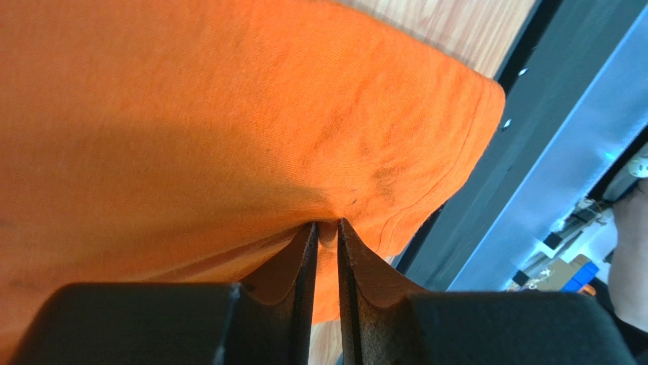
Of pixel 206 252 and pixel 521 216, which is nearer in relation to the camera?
pixel 206 252

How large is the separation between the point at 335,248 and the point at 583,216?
2.673ft

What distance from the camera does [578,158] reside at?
0.39 m

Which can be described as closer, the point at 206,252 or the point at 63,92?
the point at 63,92

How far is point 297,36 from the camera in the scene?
0.10 metres

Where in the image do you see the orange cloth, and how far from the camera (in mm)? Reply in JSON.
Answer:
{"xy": [190, 114], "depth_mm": 93}

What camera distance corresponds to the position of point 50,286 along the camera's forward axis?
0.10 meters

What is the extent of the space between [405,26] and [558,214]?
596mm

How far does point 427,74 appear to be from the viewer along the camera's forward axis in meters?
0.14

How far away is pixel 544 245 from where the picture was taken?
64.5cm

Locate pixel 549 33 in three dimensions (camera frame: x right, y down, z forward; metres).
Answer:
(0.122, -0.084, 0.179)

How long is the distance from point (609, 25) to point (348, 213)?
0.22 m

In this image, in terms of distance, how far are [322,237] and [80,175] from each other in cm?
9.9

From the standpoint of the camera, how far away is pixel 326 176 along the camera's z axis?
13.4 centimetres

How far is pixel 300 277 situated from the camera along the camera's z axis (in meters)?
0.09

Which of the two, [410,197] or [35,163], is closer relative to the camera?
[35,163]

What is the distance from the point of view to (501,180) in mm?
269

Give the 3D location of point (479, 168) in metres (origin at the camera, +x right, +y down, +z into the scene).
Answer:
(0.107, -0.012, 0.232)
